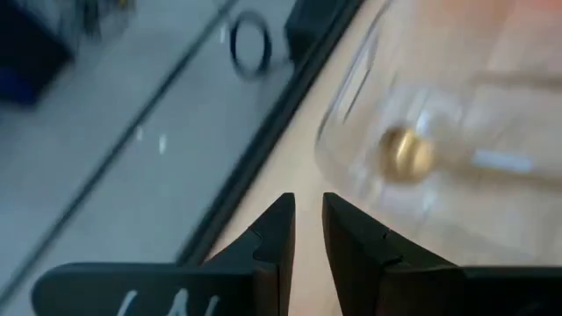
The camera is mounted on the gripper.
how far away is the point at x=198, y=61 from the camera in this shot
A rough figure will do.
About 157 cm.
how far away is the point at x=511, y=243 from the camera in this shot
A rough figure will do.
About 22 cm.
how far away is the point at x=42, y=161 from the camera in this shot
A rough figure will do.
About 153 cm.
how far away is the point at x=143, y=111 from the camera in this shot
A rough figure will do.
About 151 cm.
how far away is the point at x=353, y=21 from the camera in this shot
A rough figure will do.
About 35 cm.
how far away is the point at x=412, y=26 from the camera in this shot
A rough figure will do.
About 33 cm.
